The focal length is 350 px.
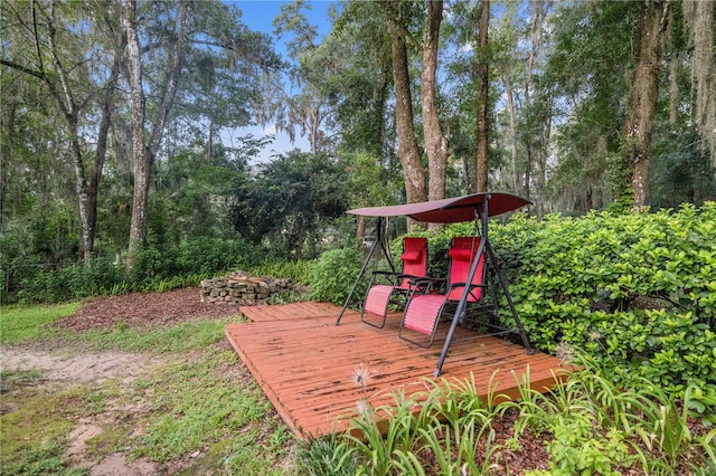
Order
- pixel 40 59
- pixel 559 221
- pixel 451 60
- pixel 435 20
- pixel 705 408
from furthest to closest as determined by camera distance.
pixel 451 60 → pixel 40 59 → pixel 435 20 → pixel 559 221 → pixel 705 408

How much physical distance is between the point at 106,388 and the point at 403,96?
6.60 m

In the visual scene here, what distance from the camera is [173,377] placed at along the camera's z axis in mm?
3486

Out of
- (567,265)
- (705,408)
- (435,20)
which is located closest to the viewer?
(705,408)

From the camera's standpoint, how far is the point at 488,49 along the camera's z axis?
827 cm

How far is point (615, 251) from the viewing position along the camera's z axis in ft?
8.91

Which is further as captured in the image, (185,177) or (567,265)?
(185,177)

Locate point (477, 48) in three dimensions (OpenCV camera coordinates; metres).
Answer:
(2.85, -4.54, 8.48)

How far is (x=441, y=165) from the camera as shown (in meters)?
6.62

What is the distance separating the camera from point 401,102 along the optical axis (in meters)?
7.16

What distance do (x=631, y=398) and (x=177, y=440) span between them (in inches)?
112

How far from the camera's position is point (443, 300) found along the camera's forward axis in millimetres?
2928

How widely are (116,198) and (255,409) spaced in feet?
33.1

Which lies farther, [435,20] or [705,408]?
[435,20]

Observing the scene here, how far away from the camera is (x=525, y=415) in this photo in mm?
2012

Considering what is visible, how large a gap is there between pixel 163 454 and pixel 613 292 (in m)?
3.26

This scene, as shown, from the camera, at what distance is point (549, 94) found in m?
12.4

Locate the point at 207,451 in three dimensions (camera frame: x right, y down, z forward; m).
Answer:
(-0.94, 1.34, 2.21)

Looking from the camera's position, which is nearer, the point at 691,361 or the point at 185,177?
the point at 691,361

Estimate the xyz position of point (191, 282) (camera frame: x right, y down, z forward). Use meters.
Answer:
(-4.07, 1.08, 8.68)

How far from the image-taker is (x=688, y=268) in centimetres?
232

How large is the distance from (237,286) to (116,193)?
6.23 metres

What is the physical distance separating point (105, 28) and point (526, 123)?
14.0 m
